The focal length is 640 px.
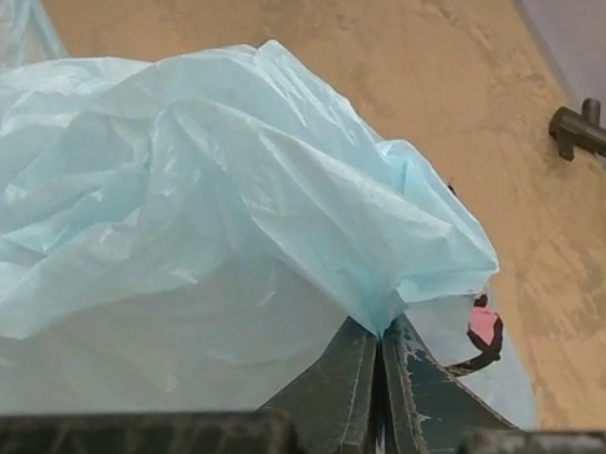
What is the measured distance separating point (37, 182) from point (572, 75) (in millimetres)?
679

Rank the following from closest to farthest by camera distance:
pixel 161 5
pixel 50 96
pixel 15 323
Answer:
pixel 15 323
pixel 50 96
pixel 161 5

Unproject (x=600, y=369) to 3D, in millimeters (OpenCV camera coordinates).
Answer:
(242, 116, 495)

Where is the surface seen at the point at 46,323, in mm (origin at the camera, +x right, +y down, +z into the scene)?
(-53, 20, 143)

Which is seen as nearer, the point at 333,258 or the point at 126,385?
the point at 333,258

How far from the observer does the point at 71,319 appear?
144 millimetres

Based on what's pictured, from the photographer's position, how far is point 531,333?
1.635 ft

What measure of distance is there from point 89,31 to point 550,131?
442 millimetres

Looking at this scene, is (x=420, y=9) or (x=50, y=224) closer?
(x=50, y=224)

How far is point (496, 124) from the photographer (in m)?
0.624

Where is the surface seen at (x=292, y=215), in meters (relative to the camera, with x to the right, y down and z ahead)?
(-0.002, -0.002, 0.121)

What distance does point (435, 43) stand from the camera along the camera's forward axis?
2.196 feet

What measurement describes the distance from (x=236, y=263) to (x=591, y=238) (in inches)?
20.61

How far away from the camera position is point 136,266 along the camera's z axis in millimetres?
136

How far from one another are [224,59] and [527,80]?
608mm

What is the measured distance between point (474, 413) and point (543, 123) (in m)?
0.621

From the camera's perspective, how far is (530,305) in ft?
1.684

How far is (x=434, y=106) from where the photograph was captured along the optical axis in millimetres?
616

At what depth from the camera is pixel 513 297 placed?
51.4 cm

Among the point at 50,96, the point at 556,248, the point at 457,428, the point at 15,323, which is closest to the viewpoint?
the point at 457,428

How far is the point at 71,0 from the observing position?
57.7 centimetres

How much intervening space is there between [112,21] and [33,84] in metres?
0.443

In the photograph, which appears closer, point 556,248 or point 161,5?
point 556,248
